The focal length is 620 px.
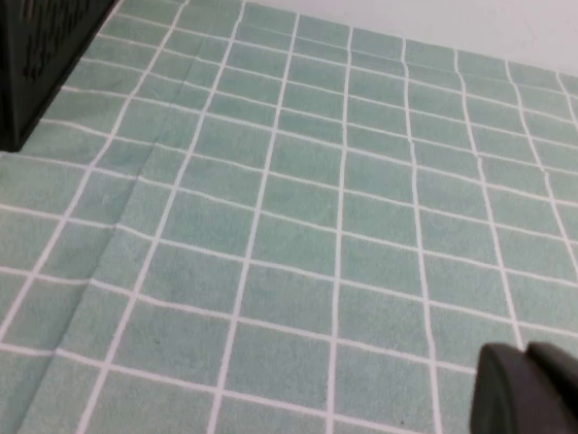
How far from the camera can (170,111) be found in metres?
0.388

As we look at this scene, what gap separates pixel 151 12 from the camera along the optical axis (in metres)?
0.480

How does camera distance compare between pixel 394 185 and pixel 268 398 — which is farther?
pixel 394 185

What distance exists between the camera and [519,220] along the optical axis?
1.275ft

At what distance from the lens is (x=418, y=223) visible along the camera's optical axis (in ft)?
1.195

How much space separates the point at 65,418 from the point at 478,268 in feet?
0.740

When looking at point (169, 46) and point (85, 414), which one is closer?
point (85, 414)

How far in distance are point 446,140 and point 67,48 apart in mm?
257

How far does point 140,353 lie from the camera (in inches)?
10.13

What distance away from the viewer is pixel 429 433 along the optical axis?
264 millimetres

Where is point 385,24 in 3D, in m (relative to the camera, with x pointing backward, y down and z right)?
(-0.539, -0.166, 0.083)

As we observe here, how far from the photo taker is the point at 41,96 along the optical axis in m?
0.350

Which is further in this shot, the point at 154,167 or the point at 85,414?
the point at 154,167

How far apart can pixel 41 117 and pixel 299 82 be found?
182 mm

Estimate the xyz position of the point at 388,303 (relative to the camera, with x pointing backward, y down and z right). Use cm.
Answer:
(-31.2, 4.3, 5.0)

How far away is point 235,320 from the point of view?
281 millimetres

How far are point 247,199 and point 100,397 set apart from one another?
14.0cm
